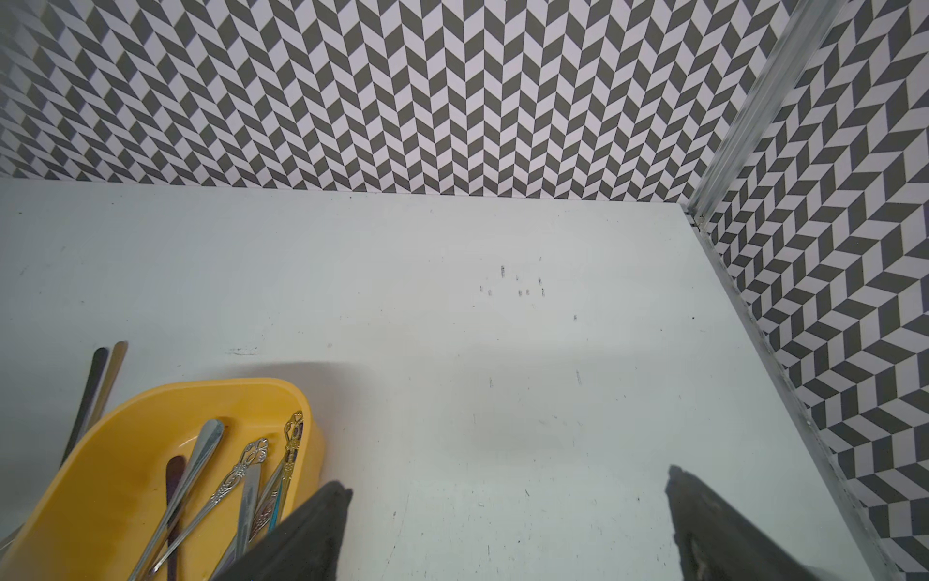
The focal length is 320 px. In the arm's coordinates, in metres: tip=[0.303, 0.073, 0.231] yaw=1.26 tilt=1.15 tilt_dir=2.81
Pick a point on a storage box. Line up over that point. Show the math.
Storage box: at (116, 477)
Where the gripper would land: (475, 554)
Gap right in the picture ≈ -0.287 m
Gap up in the picture ≈ 0.040 m
Picture right, in the arm's axes = (cos(yaw), sin(yaw)) = (cos(1.26), sin(1.26)) = (0.306, 0.952)
Picture up, in the arm's axes = (-sin(yaw), cos(yaw)) = (-0.952, 0.306)
Move = gap right * picture right + gap up * picture up = -0.287 * (0.306, 0.952) + 0.040 * (-0.952, 0.306) = (-0.126, -0.261) m
Target = tip + move = (0.303, 0.073) + (-0.126, -0.261) = (0.177, -0.188) m
Distance to move = sqrt((-0.126)^2 + (-0.261)^2) = 0.290 m
Lined up before the move (within 0.02 m)? 0.290 >= 0.02, so no
